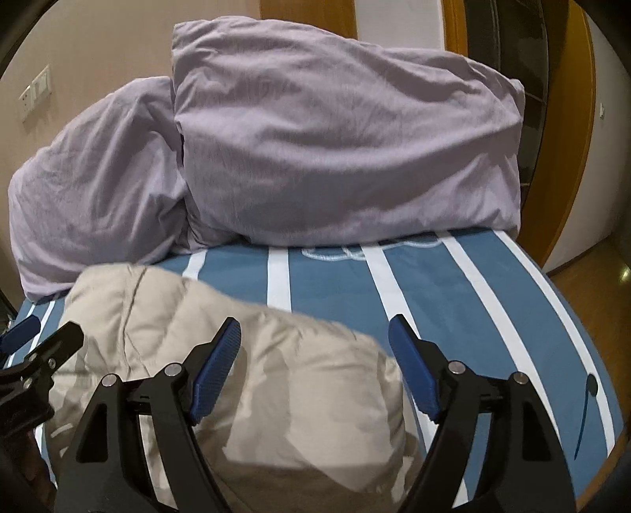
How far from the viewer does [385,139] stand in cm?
26.8

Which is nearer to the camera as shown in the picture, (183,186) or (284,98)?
(284,98)

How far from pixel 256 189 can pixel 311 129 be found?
0.319 ft

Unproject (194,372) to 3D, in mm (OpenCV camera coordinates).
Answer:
(-41, 39, 70)

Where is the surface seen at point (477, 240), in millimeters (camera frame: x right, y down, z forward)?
(262, -29, 328)

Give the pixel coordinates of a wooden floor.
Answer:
[592, 284]

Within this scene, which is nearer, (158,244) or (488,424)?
(488,424)

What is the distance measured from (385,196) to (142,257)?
1.276 feet

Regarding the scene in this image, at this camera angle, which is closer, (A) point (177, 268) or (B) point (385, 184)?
(B) point (385, 184)

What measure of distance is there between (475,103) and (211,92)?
0.40 metres

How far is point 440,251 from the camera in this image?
316mm

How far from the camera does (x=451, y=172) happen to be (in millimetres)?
299

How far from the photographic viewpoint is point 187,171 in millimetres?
292

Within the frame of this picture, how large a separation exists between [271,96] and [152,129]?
202 millimetres

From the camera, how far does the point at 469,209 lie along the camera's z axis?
318 millimetres

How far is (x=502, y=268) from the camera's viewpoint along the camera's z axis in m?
0.28

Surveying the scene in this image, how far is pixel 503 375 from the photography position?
0.17 metres

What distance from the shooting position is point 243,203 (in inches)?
11.58
